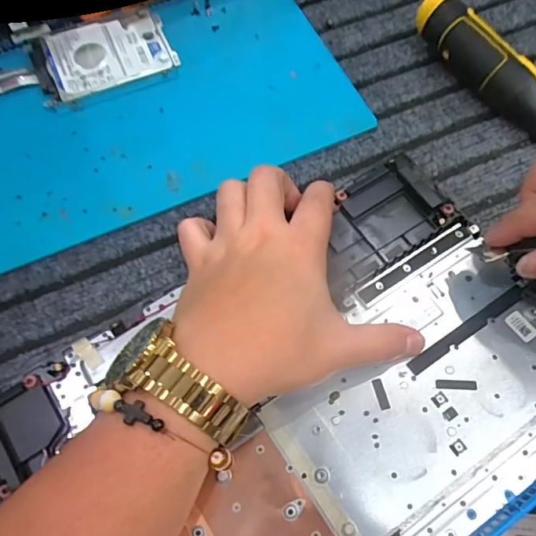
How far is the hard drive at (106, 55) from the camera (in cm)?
37.8
